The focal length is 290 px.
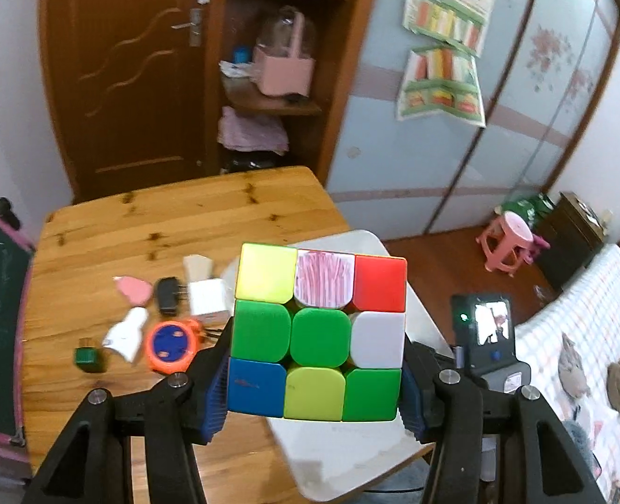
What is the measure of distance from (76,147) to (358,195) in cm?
147.5

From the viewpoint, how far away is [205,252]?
47.7cm

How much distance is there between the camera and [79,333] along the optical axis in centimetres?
32.6

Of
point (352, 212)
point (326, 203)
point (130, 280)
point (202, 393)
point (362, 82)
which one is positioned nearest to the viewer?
point (202, 393)

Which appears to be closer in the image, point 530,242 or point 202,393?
point 202,393

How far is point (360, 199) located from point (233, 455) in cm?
109.2

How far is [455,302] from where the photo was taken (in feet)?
0.918

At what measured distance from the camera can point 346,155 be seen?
100.4cm

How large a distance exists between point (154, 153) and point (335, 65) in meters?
1.087

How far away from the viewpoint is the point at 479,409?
5.8cm

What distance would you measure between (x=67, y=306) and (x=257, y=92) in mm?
892

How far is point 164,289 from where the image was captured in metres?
0.387

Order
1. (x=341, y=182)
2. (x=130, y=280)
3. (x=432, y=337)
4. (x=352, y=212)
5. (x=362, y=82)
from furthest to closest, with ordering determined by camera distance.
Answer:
(x=352, y=212) → (x=341, y=182) → (x=362, y=82) → (x=130, y=280) → (x=432, y=337)

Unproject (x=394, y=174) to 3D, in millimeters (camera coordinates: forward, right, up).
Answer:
(1154, 356, 329)

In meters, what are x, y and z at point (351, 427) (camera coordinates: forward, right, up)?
(0.326, 0.055, -0.231)

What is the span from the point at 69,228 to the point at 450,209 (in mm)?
1710

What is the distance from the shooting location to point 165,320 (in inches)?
14.99

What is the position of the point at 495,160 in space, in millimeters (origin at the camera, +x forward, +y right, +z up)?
(1321, 1048, 513)

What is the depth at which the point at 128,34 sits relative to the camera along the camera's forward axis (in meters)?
0.797

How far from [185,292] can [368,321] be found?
1.300ft

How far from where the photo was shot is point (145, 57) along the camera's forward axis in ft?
3.033

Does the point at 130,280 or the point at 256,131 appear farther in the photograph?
the point at 256,131

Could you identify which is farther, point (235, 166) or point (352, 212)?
point (352, 212)
